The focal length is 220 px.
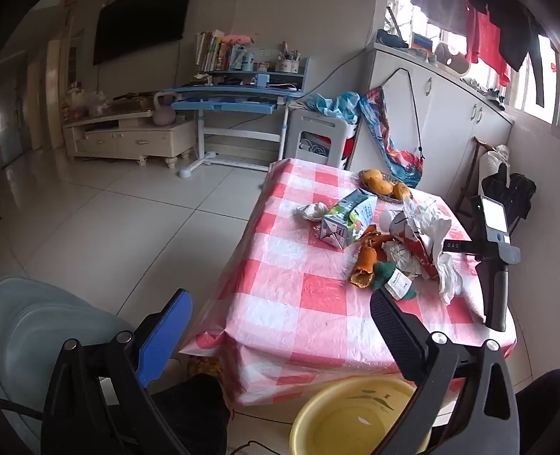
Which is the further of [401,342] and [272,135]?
[272,135]

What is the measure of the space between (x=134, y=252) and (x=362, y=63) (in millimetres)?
1668

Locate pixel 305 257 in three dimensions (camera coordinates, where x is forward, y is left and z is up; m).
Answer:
(0.297, -0.035, -0.040)

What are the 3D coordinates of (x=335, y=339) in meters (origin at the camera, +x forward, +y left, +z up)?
(0.203, -0.057, -0.115)

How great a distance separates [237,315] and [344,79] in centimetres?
150.7

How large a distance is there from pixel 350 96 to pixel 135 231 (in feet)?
4.291

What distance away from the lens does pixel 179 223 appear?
0.971m

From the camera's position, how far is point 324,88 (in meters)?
1.245

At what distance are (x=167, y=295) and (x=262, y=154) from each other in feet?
4.057

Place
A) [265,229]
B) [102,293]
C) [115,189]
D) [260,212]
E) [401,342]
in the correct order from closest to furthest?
[401,342]
[265,229]
[260,212]
[102,293]
[115,189]

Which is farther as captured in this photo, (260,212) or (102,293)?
(102,293)

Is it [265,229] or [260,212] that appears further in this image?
[260,212]

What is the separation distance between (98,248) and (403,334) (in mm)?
1118

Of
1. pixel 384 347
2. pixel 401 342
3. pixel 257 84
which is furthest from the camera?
pixel 257 84

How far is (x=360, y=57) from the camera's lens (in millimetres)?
1058

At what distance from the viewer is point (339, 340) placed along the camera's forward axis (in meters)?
0.202

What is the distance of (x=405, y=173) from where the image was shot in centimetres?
118.6

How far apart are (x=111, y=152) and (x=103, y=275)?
128.0cm

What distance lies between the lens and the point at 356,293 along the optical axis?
0.256 m

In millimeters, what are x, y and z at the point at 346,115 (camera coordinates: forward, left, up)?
(1093, -374, 631)

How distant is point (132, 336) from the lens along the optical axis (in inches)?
2.50

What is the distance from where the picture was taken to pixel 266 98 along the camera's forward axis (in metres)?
0.991

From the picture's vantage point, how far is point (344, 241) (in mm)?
301
